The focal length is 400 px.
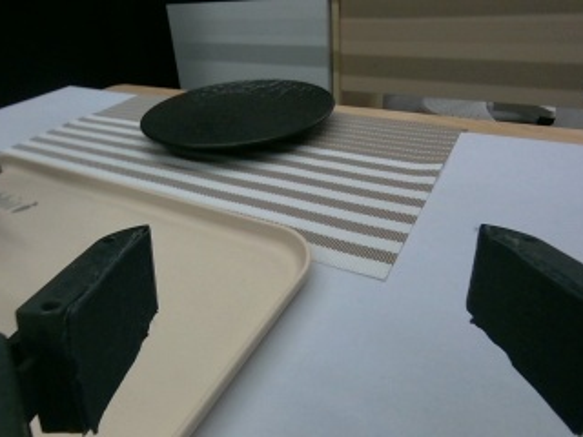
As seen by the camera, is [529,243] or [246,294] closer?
[529,243]

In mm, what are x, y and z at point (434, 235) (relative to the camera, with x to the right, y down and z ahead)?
(92, 11, 258)

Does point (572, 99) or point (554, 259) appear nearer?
point (554, 259)

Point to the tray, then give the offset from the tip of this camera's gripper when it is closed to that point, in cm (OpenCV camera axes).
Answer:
(194,264), offset (-6.5, 2.2, 13.1)

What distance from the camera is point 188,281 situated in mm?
232

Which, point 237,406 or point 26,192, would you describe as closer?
point 237,406

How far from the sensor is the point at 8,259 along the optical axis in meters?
0.260

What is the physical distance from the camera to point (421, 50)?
4.379 ft

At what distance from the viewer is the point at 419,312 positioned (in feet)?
0.675

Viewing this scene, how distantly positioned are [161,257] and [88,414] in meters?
0.192

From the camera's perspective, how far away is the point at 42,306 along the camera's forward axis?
0.063 m

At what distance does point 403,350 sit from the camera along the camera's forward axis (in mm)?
187

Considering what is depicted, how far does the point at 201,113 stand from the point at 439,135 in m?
0.258

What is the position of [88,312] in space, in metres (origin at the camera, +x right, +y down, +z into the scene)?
(-0.035, 0.016, 0.067)

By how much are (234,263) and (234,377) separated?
0.257 feet

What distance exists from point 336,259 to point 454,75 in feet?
4.283

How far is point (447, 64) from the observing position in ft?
4.349

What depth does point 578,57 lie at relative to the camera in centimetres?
115.2

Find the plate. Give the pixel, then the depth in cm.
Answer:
(239, 113), 45.0 cm
